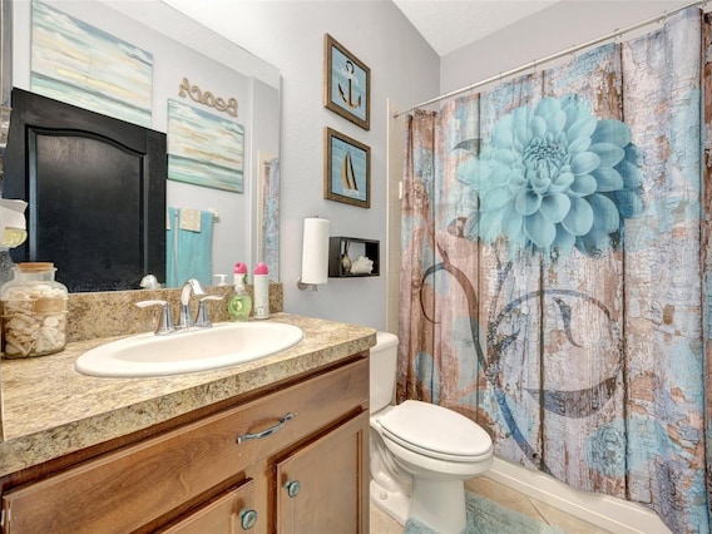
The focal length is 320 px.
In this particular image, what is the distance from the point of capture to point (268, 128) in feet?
4.12

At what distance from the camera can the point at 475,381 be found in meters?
1.60

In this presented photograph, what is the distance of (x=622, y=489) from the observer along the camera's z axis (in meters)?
1.24

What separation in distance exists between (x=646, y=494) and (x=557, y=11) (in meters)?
2.37

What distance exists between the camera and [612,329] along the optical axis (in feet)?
4.12

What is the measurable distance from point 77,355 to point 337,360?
58 cm

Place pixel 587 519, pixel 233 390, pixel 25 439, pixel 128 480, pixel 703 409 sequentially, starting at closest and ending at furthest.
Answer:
pixel 25 439 → pixel 128 480 → pixel 233 390 → pixel 703 409 → pixel 587 519

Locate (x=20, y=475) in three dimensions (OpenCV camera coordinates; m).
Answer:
(-0.41, 0.26, 0.39)

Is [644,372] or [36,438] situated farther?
[644,372]

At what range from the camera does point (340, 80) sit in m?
1.53

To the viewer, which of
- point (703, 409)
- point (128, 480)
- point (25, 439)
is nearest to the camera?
point (25, 439)

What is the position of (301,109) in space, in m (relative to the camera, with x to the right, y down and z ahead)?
(-0.24, -0.68, 1.39)

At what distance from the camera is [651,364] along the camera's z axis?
3.89 feet

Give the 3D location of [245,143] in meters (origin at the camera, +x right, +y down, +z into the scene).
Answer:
(-0.41, -0.45, 1.18)

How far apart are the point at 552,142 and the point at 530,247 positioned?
46cm

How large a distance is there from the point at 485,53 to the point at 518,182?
1.15m

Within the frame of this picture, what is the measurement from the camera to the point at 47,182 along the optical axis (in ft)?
2.55

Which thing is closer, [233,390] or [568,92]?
[233,390]

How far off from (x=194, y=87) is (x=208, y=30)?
0.21 m

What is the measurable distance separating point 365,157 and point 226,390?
1.40 meters

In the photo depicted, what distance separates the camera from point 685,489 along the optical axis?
3.61 feet

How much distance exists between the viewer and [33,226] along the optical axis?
2.50ft

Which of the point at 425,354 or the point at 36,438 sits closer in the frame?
the point at 36,438
